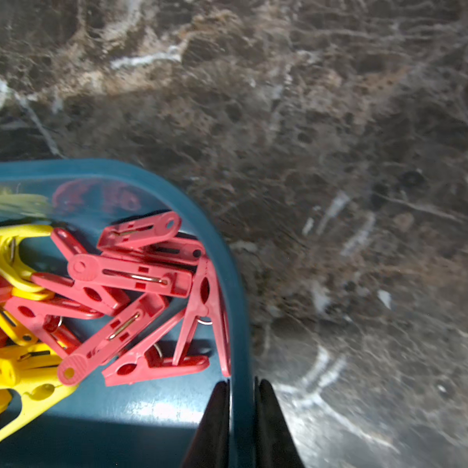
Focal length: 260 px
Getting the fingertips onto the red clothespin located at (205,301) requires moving 1.8 cm to the left, 0.4 cm up and 4.2 cm forward.
